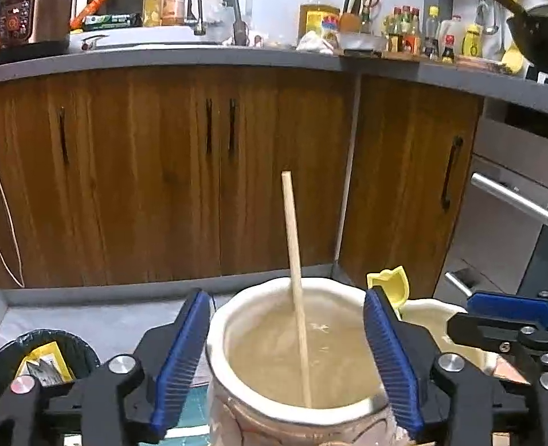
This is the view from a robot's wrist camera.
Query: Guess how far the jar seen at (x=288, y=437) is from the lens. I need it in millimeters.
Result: 114 mm.
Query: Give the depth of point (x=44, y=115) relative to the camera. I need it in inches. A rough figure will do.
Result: Point (x=44, y=115) sits about 30 in away.
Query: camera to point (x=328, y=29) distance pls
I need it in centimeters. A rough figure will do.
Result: Roughly 123 cm.
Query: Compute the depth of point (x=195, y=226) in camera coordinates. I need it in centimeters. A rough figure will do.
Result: Around 103 cm.
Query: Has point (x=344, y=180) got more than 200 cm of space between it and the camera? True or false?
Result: False.
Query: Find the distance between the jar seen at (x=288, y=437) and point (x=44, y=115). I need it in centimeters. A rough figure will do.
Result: Around 96 cm, point to point.
